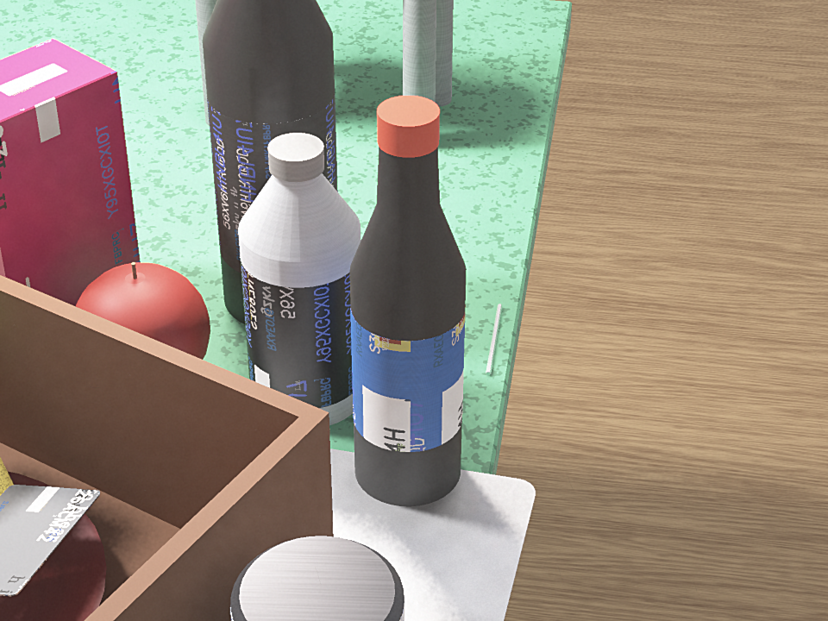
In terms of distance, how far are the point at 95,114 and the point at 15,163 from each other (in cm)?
5.9

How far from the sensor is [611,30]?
128.36 inches

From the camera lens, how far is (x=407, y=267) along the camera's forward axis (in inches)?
30.93

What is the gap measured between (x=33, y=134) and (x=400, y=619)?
15.61 inches

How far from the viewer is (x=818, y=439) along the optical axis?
2.238 metres

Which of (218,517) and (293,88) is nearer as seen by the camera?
(218,517)

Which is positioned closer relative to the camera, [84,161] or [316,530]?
[316,530]

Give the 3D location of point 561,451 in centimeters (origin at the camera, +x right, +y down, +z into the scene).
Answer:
(20.7, 19.7, 221.5)

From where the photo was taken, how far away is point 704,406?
229.5 centimetres

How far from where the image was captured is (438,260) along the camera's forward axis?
0.790m

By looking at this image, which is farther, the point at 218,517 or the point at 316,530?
the point at 316,530

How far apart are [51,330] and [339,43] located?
56.4 centimetres

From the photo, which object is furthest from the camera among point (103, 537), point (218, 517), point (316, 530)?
point (103, 537)

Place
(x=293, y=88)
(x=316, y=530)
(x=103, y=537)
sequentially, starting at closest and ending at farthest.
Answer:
1. (x=316, y=530)
2. (x=103, y=537)
3. (x=293, y=88)

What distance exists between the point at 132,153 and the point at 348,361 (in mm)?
347

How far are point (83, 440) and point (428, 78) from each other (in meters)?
0.419

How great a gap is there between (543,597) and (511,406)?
37.3cm

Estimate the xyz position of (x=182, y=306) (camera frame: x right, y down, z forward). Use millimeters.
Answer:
(-134, -2, 917)

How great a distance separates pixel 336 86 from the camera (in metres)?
1.262

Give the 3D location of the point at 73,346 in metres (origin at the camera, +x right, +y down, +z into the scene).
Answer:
(-0.176, 0.019, 0.820)

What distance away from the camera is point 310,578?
679mm

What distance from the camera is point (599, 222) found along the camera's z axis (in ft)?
8.800

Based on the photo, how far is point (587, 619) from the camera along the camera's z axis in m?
1.964
